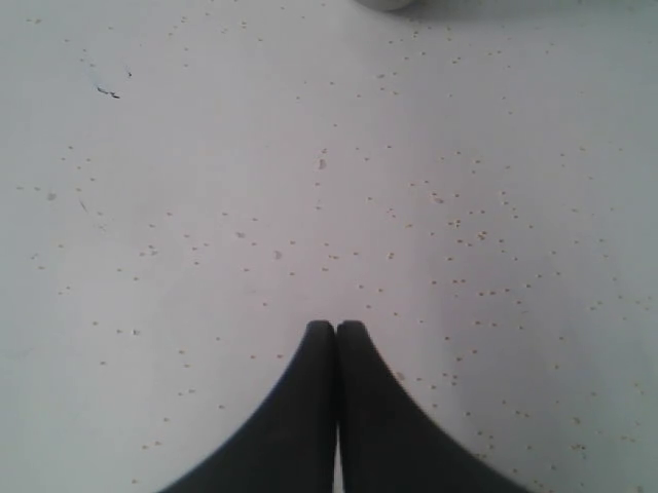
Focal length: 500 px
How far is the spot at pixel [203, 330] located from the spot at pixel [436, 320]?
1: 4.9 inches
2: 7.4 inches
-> 1
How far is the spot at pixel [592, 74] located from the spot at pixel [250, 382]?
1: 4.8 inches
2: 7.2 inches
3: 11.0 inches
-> 3
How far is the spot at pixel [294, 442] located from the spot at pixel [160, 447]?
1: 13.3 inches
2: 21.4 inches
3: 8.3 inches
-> 3
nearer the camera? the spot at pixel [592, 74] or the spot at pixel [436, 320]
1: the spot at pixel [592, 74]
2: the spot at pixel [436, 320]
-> 2
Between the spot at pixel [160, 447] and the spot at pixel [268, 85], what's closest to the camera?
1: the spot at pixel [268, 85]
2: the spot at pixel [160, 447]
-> 2
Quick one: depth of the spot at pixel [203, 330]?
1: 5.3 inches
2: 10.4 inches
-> 2
